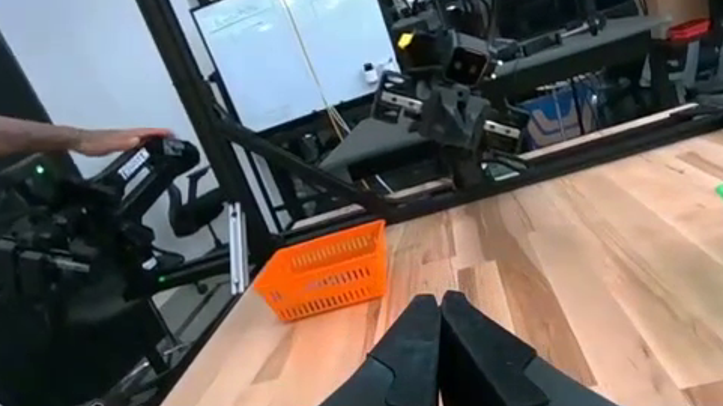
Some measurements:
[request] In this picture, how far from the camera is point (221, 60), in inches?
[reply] 124.7
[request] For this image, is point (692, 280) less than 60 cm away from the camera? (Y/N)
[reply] Y.
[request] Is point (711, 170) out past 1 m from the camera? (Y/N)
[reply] N.
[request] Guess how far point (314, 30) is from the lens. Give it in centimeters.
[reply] 299.3
